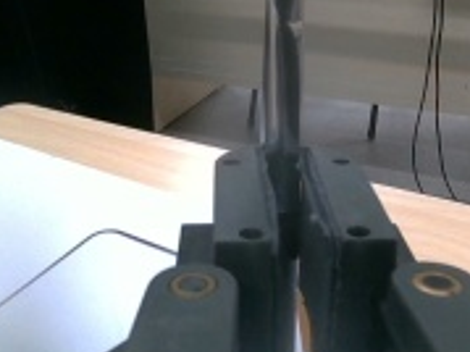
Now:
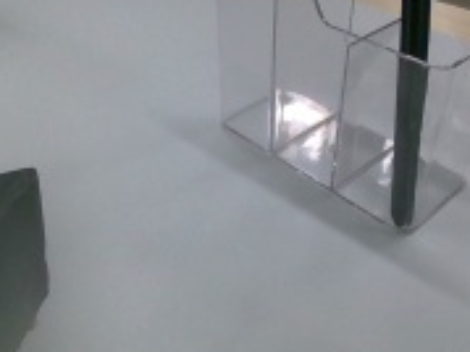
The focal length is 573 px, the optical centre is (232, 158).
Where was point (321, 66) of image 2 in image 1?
out of view
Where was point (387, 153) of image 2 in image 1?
out of view
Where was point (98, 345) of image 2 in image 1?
out of view
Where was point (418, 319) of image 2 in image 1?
out of view
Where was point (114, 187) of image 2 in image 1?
out of view
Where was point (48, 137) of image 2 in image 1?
out of view
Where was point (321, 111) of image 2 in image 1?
out of view
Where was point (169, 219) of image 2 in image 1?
out of view
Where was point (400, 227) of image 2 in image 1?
out of view
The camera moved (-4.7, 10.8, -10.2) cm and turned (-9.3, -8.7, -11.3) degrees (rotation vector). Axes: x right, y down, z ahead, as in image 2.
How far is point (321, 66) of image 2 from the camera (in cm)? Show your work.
In image 1: out of view, so can't triangulate
Depth by eye: about 24.7 cm
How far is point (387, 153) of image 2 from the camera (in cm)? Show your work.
In image 1: out of view, so can't triangulate
Depth by eye: about 24.0 cm
